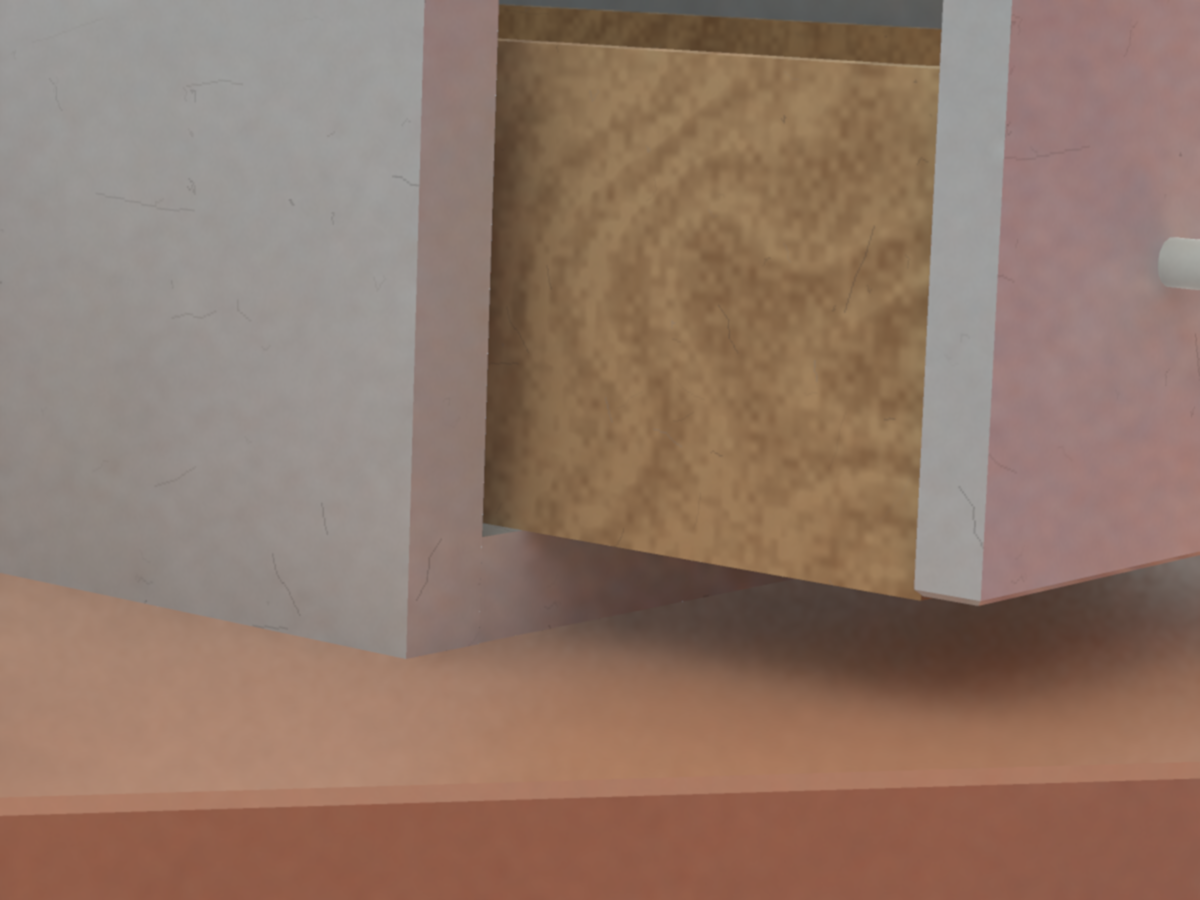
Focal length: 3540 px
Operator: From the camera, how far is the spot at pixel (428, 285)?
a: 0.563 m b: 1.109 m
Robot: a: 0.563 m
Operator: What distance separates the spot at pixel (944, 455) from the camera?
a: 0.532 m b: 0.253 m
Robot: a: 0.532 m
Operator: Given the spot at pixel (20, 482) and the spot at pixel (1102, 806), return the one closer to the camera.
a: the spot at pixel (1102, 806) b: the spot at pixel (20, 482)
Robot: a: the spot at pixel (1102, 806)
